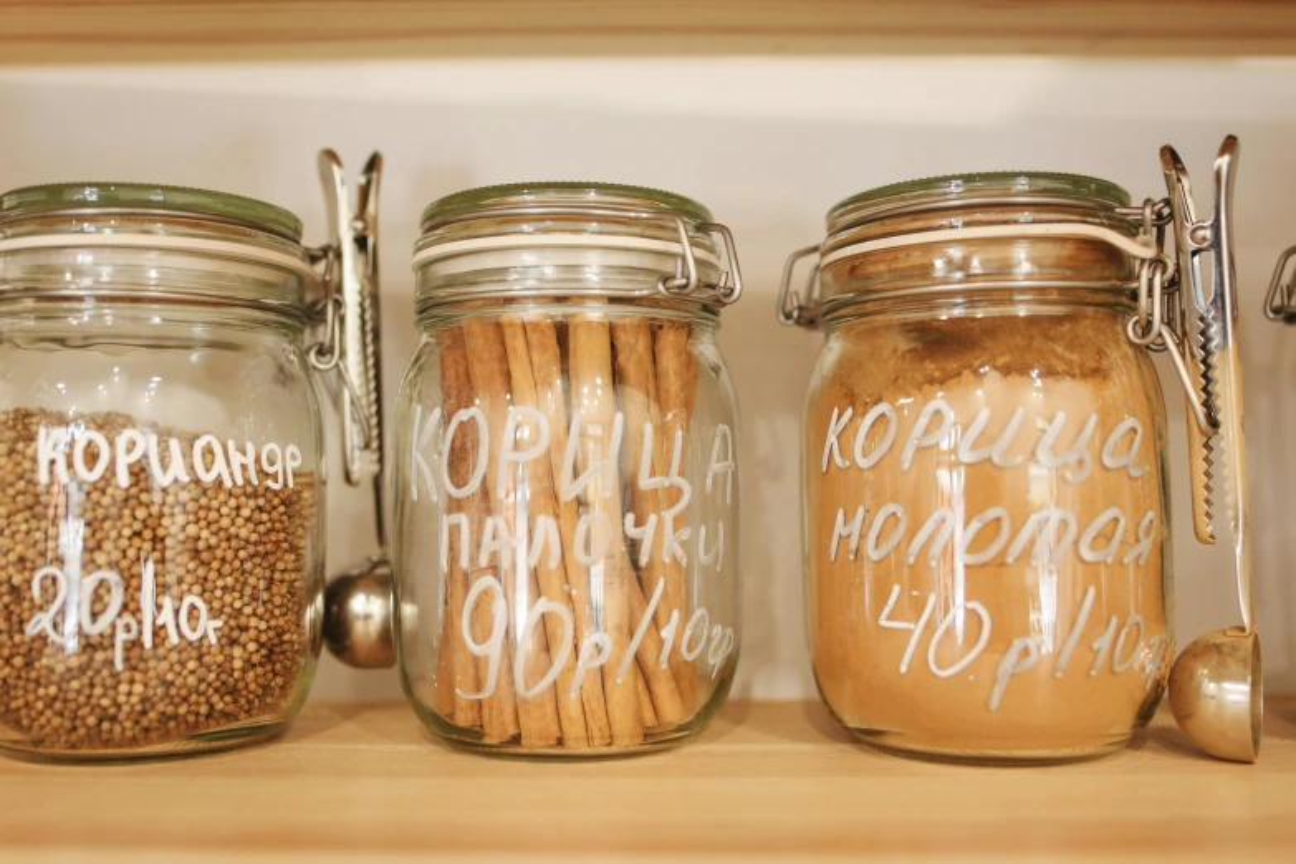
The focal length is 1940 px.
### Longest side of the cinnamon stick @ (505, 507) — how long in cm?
12.0

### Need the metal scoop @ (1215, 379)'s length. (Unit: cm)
17.1

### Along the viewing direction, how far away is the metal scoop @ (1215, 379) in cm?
54.4

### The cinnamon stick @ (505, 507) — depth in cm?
53.9

